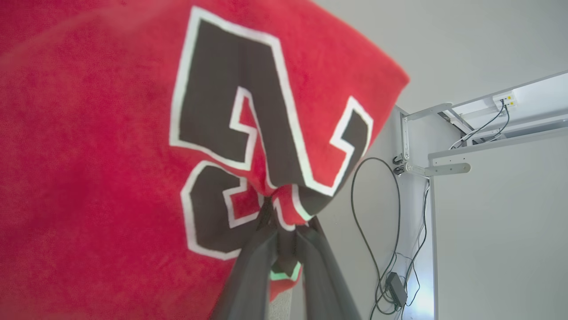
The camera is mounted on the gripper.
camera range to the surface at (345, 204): 739 millimeters
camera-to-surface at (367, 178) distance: 831 millimeters
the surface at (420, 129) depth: 1079 millimeters
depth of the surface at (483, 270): 745 millimeters
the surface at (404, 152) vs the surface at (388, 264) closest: the surface at (388, 264)
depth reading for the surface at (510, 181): 755 millimeters
